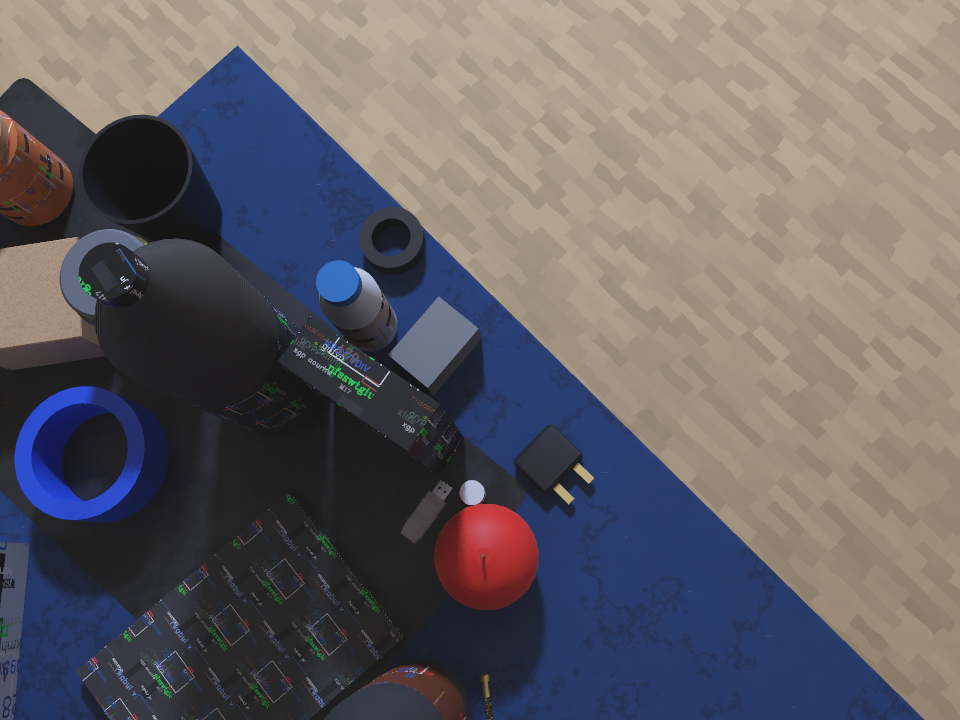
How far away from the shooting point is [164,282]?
514 millimetres

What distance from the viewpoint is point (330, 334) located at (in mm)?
619

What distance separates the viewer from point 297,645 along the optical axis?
0.730m

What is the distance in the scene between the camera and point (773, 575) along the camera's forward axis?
2.399 ft

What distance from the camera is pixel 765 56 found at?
1.649 metres

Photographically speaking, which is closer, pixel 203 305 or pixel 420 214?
pixel 203 305

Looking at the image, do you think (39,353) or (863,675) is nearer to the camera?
(863,675)

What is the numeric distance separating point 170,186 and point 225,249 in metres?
0.073

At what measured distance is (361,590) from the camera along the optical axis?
28.92 inches

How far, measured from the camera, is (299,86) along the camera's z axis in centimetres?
170.0

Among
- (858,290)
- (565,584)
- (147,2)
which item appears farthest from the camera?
(147,2)

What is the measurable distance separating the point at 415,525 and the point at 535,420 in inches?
4.92

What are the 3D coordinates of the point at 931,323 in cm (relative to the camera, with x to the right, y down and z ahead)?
(71.6, -5.8, 153.5)

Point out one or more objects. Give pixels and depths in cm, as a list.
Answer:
- block (435, 345): 75.1 cm

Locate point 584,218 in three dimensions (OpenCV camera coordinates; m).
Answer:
(0.174, -0.236, 1.612)

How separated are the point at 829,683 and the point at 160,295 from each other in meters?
0.544

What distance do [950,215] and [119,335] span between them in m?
1.433

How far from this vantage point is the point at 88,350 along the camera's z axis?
78.1cm
